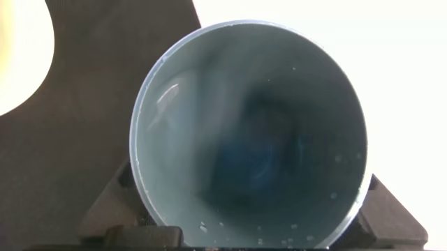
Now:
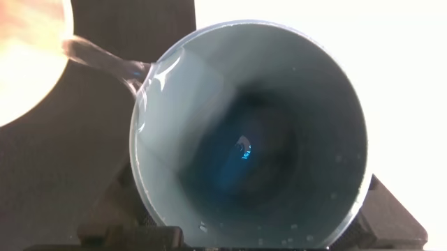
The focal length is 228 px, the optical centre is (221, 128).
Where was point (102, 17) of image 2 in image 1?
[107, 32]
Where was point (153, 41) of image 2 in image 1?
[160, 46]
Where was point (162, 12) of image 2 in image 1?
[163, 17]
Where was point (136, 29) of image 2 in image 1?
[141, 37]
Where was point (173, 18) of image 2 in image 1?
[175, 21]
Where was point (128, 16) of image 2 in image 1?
[131, 26]
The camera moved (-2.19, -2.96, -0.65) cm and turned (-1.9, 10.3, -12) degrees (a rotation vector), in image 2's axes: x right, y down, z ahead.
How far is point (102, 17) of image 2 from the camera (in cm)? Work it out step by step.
In image 1: (107, 32)
Lens distortion: small
Corrected for the turn = (107, 32) rotated by (1.9, -10.3, 12) degrees = (75, -17)
Parallax in y = -17 − 17 = -34 px
Pixels from centre = -17 − 128 = -145 px
Depth = (focal length × move down − pixels from centre × move ahead) ÷ parallax = (228 × (-2.96) − (-145) × (-0.65)) ÷ (-34) = (-674.88 − 94.25) ÷ (-34) = -769.13 ÷ (-34) = 22.6 cm
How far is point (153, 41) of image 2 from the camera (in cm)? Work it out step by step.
In image 1: (160, 46)
Lens distortion: small
Corrected for the turn = (160, 46) rotated by (1.9, -10.3, 12) degrees = (134, 16)
Parallax in y = 16 − 41 = -25 px
Pixels from centre = 16 − 128 = -112 px
Depth = (focal length × move down − pixels from centre × move ahead) ÷ parallax = (228 × (-2.96) − (-112) × (-0.65)) ÷ (-25) = (-674.88 − 72.8) ÷ (-25) = -747.68 ÷ (-25) = 29.9 cm
